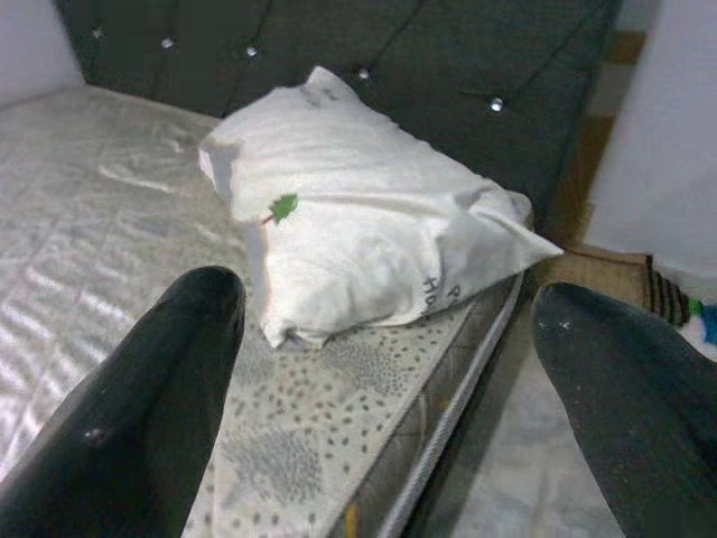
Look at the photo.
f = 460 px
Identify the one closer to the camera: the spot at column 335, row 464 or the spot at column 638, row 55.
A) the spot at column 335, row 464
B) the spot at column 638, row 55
A
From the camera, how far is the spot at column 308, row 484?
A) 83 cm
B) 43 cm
B
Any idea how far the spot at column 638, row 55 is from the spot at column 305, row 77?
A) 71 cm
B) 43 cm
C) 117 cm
A
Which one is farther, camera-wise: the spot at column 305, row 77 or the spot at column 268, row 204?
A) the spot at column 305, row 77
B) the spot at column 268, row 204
A
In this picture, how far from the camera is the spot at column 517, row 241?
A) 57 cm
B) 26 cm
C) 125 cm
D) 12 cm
A
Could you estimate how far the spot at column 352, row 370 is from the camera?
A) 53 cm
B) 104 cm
A
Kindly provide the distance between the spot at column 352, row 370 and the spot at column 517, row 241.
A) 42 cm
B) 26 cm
B
